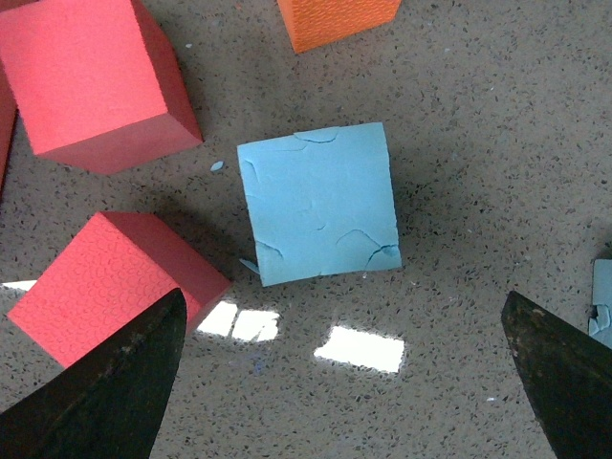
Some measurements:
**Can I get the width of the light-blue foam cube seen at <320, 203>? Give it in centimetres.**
5.9 centimetres

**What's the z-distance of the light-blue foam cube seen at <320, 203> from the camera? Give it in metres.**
0.155 metres

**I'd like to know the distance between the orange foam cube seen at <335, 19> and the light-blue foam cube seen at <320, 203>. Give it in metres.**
0.104 metres

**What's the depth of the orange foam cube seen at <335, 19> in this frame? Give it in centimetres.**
19.2 centimetres

